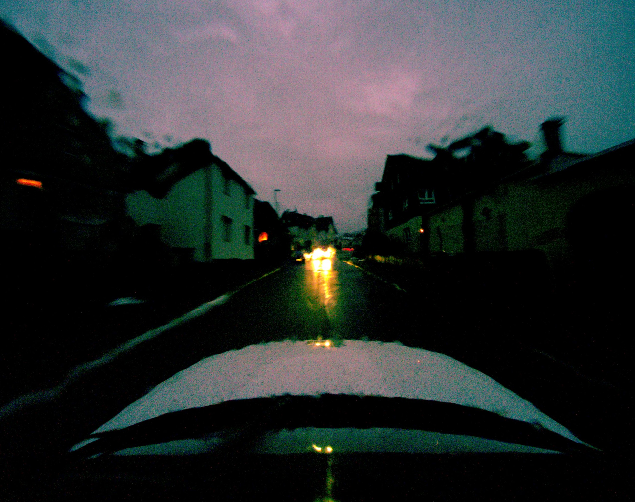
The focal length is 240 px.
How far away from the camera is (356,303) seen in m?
6.63

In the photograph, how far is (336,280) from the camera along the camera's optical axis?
38.9 feet

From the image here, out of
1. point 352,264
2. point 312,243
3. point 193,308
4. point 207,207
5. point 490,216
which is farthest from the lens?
point 312,243

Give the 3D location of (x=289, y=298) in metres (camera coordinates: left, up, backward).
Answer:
(0.89, -1.47, -7.52)

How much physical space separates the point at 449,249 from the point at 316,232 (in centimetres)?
5459

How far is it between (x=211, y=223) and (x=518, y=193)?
12771 millimetres

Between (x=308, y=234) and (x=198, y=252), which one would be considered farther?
(x=308, y=234)

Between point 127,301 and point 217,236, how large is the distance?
18.3 ft

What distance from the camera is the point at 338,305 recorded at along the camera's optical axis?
258 inches

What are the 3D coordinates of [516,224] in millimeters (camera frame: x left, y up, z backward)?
(-7312, 943, -8600)

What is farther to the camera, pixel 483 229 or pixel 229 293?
pixel 483 229

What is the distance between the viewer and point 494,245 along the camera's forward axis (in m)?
9.76

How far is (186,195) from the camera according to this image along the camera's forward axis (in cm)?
1228

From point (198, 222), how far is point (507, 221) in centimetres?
1356

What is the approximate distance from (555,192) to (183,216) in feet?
48.3

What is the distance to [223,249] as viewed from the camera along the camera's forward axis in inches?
497

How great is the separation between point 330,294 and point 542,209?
273 inches

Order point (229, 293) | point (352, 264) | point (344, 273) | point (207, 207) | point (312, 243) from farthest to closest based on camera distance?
point (312, 243), point (352, 264), point (344, 273), point (207, 207), point (229, 293)

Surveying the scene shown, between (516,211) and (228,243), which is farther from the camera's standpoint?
(228,243)

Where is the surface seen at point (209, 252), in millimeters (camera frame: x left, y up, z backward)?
(5161, -77, -11548)

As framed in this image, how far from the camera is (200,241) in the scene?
11.9 metres

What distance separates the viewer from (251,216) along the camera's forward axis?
17.4 m

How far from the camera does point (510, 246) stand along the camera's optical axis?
29.3ft
